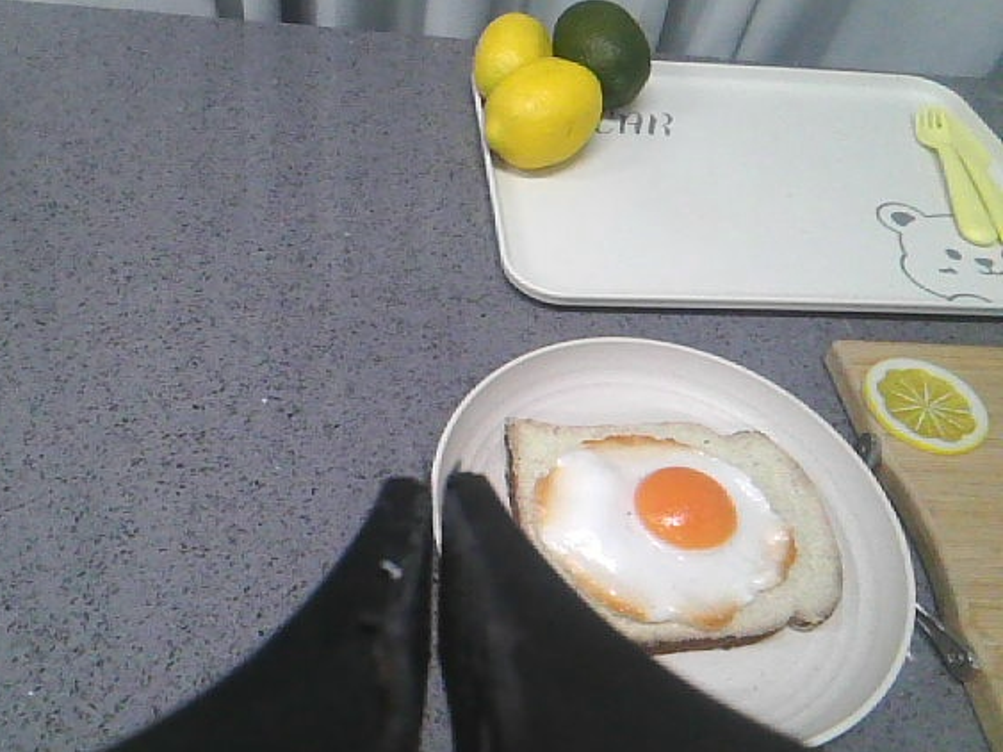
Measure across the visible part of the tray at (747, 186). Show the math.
Actual size ≈ 31.2 cm
Edge pixels: (488, 180), (945, 191)
Size in pixels = √((945 − 488)² + (191 − 180)²) = 457 px
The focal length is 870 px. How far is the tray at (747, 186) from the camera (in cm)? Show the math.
Depth = focal length × actual size ÷ size in pixels = 870 × 31.2 ÷ 457 = 59.4 cm
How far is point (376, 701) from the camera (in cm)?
6.7
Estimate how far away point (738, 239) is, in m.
0.539
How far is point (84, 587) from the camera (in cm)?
34.6
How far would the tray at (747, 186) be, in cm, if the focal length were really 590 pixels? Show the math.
Depth = focal length × actual size ÷ size in pixels = 590 × 31.2 ÷ 457 = 40.3 cm
